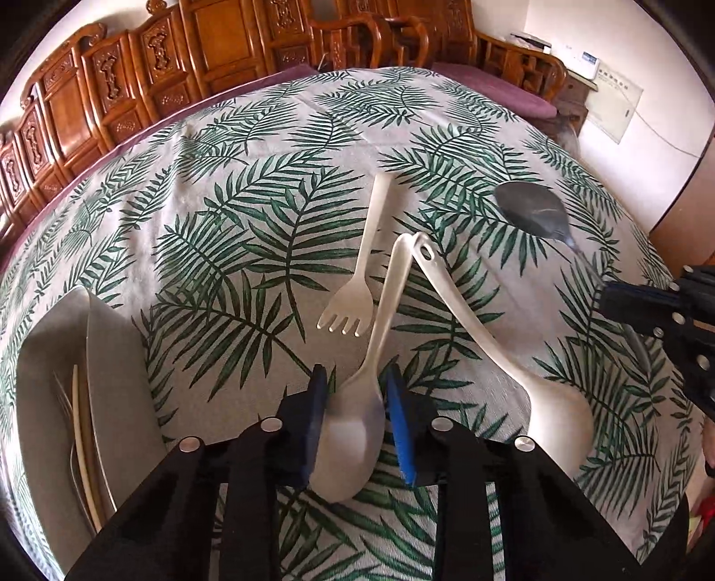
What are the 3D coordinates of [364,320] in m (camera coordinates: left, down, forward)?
(-0.004, 0.009, 0.148)

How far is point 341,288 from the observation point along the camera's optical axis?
0.158 meters

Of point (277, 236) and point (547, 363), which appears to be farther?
point (277, 236)

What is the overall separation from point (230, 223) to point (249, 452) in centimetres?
17.1

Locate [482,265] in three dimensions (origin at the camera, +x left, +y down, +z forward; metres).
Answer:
(-0.082, -0.025, 0.164)

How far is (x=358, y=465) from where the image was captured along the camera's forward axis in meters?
0.107

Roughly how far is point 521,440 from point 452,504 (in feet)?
0.112

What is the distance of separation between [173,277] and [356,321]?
5.32 inches

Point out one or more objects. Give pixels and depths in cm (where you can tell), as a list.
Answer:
- white ceramic soup spoon (527,385): 11.9 cm
- grey utensil tray (53,358)
- cream plastic spoon (358,429): 10.7 cm
- cream fork (358,286): 15.8 cm

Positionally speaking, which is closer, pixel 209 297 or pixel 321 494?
pixel 321 494

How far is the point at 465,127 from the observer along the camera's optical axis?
10.43 inches

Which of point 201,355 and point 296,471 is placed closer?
point 296,471

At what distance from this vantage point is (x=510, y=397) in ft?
0.411

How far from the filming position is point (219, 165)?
0.227m

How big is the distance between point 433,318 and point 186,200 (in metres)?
0.231

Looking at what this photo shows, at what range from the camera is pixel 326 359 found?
13.8 cm

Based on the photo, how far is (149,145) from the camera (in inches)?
11.50

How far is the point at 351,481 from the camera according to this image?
4.19 inches
